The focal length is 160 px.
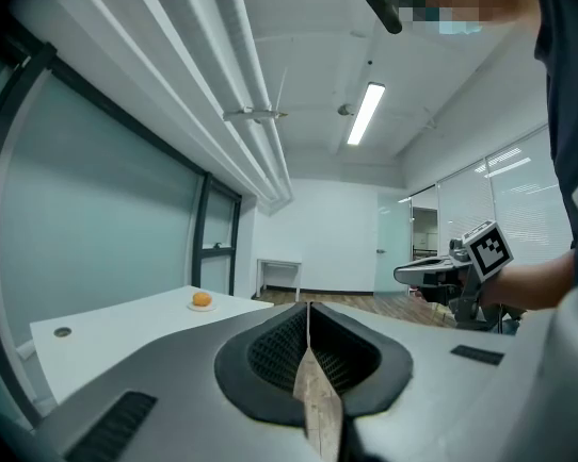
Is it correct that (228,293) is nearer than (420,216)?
Yes

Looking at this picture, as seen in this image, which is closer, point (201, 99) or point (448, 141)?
point (201, 99)

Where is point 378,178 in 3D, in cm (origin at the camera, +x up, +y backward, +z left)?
(127.6, -338.6, -212.6)

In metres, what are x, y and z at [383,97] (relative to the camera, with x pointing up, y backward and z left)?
(2.137, -1.806, -1.440)

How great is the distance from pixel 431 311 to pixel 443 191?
2260mm

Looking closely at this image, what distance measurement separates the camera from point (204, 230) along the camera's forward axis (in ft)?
6.103

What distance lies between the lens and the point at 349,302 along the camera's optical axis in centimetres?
285.1

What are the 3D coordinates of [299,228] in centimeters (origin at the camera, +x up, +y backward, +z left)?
(5.7, -350.2, -22.0)

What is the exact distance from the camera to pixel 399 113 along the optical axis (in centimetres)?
202.9

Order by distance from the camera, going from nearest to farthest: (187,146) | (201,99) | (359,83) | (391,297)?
(201,99)
(187,146)
(359,83)
(391,297)

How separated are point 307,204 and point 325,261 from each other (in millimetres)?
1313

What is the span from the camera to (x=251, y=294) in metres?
2.668

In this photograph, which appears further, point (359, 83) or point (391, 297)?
point (391, 297)

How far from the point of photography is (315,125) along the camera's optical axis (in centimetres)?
274.2

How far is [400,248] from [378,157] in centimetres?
234.5

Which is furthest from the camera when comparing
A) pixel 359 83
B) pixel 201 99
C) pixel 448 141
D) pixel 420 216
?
pixel 420 216

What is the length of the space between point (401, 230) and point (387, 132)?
223.3 cm

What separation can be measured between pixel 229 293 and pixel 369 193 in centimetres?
353.4

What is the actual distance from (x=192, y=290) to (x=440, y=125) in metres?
4.247

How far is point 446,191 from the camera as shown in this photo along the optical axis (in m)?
2.034

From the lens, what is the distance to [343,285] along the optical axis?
10.841 ft

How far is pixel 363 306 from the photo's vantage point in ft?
8.814

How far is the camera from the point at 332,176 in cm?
350.9
